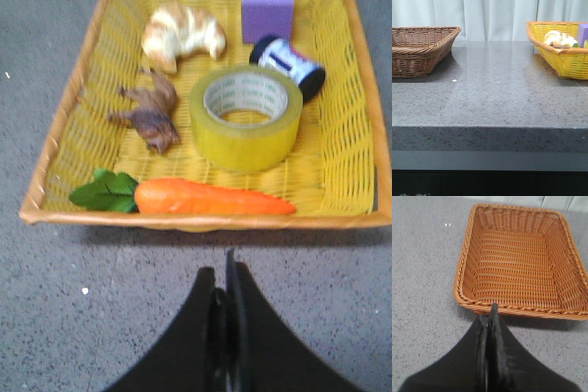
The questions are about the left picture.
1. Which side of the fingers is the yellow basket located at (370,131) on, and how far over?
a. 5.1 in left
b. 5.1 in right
b.
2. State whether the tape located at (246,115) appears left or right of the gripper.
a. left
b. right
b.
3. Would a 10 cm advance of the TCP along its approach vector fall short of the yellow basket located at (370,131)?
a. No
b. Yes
b.
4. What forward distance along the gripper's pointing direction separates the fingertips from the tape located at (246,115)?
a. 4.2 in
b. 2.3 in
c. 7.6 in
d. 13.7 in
d.
